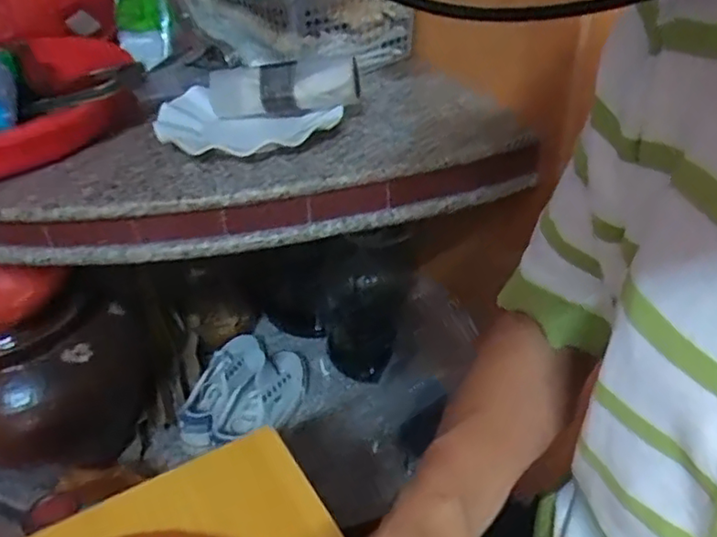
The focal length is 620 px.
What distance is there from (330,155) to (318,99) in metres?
0.073

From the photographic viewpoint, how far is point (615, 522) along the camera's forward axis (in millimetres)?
292

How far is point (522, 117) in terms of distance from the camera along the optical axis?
595mm

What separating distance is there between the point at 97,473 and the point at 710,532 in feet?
2.678

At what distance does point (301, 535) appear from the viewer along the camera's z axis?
14.60 inches

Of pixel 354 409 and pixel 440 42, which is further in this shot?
pixel 354 409

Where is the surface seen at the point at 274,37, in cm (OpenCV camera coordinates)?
(-9.4, -25.8, 69.9)

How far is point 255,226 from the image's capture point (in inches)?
22.43

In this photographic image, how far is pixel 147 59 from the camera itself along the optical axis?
0.857m

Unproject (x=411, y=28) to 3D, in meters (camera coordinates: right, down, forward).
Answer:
(0.066, -0.299, 0.782)

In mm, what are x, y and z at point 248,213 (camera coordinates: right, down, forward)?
(-98, -49, 553)

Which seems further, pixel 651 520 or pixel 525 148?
pixel 525 148

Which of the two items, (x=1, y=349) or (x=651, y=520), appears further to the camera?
(x=1, y=349)

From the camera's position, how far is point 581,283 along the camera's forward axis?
342mm

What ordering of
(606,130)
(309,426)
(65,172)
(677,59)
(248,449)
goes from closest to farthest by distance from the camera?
(677,59)
(606,130)
(248,449)
(65,172)
(309,426)

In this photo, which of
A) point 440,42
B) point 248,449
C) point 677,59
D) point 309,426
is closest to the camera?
point 677,59

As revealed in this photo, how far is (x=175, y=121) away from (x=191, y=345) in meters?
0.513

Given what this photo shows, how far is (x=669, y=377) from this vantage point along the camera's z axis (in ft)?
0.755

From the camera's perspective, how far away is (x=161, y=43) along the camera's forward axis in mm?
832

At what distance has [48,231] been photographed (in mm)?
551

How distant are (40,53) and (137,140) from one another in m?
0.244

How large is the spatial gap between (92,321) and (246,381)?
247 mm

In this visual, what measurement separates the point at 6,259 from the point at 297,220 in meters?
0.274
